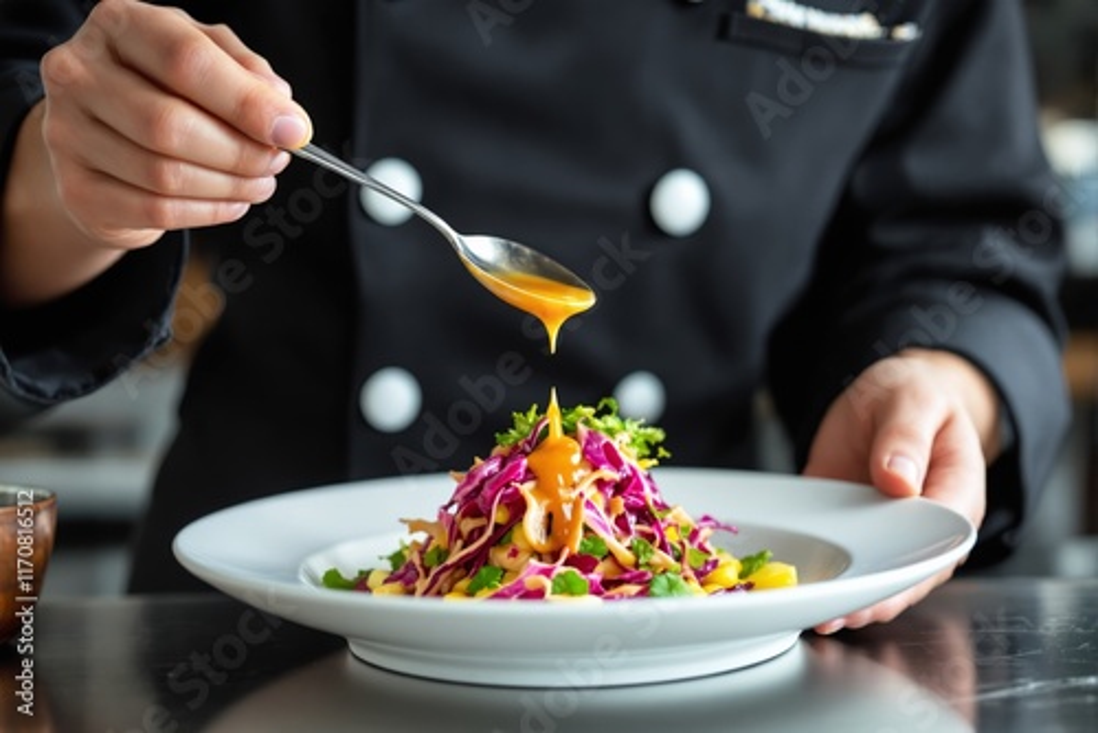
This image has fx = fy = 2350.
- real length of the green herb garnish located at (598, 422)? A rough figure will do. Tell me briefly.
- The estimated length of the green herb garnish located at (598, 422) is 2 inches.
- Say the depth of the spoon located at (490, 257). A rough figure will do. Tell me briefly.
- Relative to the camera, the spoon located at (490, 257) sits at a depth of 35 inches.
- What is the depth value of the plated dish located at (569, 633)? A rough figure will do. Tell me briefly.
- The plated dish located at (569, 633) has a depth from the camera of 27 inches.
